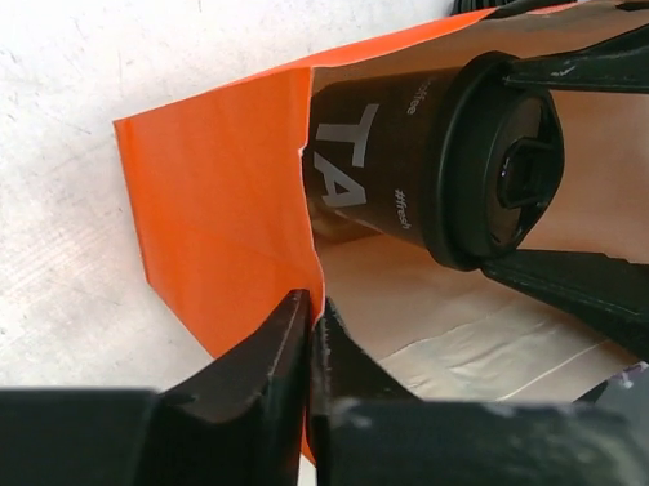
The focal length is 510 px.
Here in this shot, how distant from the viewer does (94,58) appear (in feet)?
1.204

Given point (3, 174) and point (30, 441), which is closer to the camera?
point (30, 441)

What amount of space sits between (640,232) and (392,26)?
34.5 centimetres

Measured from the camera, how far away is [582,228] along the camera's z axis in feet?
0.800

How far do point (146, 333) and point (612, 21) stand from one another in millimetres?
319

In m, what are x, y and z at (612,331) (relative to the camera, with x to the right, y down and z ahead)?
(0.104, 0.032, 0.181)

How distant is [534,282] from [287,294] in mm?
110

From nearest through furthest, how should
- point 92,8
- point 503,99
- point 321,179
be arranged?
point 503,99
point 321,179
point 92,8

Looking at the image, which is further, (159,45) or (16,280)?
(159,45)

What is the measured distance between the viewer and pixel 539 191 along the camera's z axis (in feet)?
0.695

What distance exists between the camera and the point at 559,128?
0.682ft

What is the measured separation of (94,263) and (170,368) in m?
0.089

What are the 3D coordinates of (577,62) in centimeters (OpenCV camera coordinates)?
(8.3, -5.9, 16.5)

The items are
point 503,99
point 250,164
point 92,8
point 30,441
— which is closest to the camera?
point 30,441

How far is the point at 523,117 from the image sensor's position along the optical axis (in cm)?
18.9

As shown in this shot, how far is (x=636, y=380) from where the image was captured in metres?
0.569

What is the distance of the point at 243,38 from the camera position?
42.2 centimetres

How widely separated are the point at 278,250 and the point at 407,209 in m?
0.075

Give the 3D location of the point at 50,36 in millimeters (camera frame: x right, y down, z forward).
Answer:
(-193, -145, 356)

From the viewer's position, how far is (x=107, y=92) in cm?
36.7

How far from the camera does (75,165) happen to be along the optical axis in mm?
350

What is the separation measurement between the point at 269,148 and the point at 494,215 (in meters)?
0.096

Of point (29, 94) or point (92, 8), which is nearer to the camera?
point (29, 94)
